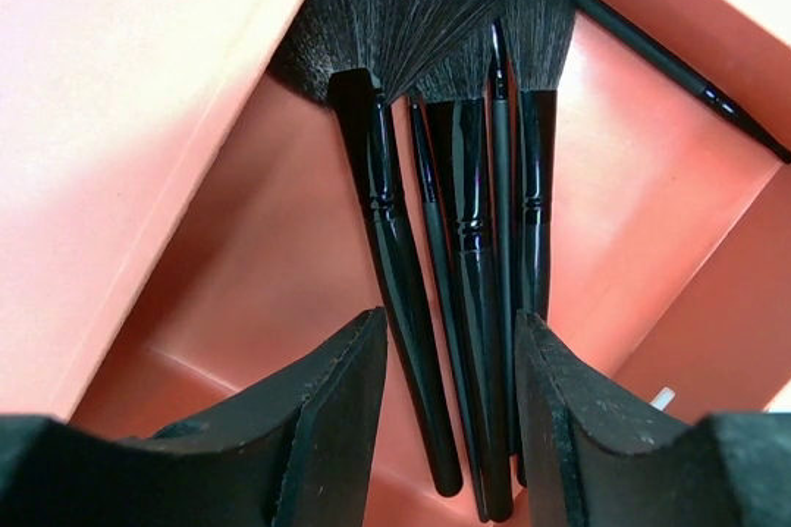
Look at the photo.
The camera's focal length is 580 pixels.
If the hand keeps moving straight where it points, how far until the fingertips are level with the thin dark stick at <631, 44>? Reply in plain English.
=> The gripper's remaining advance to be level with the thin dark stick at <631, 44> is 7.1cm.
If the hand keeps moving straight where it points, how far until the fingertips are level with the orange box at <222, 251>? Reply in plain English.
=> The gripper's remaining advance to be level with the orange box at <222, 251> is 3.9cm.
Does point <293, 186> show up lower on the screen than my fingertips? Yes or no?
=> No.
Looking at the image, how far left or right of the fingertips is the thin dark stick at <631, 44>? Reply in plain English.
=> Laterally, the thin dark stick at <631, 44> lies away from the gripper tips by 5.3cm right.
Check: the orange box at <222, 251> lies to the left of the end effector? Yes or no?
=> Yes.
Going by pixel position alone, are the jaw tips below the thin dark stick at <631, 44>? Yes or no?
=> Yes.
